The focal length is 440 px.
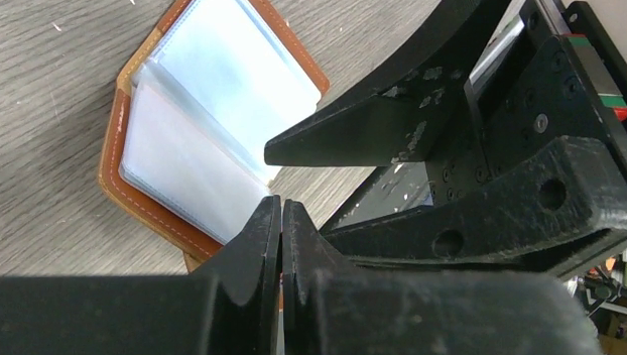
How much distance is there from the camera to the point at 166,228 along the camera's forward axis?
5.81 inches

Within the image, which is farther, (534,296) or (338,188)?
(338,188)

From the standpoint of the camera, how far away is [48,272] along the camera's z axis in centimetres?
17.1

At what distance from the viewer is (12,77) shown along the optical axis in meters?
0.153

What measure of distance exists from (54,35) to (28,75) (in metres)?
0.019

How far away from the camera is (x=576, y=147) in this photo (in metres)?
0.105

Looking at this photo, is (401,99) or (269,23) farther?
(269,23)

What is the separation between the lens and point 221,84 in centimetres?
21.4

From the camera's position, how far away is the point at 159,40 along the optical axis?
0.628ft

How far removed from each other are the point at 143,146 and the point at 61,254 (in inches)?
2.56

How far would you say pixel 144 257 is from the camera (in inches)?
7.98

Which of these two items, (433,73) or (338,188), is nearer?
(433,73)

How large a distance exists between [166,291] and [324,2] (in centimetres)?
26.7

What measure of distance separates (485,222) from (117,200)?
4.29 inches

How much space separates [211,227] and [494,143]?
0.353 feet

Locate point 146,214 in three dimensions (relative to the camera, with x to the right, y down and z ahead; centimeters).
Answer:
(-5.5, 1.2, 14.2)

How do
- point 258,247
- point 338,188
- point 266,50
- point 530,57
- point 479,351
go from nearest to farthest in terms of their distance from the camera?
point 479,351
point 258,247
point 530,57
point 266,50
point 338,188

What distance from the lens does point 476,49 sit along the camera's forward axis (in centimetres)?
15.5

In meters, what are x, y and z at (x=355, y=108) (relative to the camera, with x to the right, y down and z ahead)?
(0.016, -0.028, 0.175)

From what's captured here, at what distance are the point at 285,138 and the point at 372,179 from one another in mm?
159

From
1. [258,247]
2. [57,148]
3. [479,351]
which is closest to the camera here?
[479,351]

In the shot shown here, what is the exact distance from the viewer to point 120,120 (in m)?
0.156

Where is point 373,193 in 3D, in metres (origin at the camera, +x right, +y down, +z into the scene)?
(0.045, 0.011, 0.337)
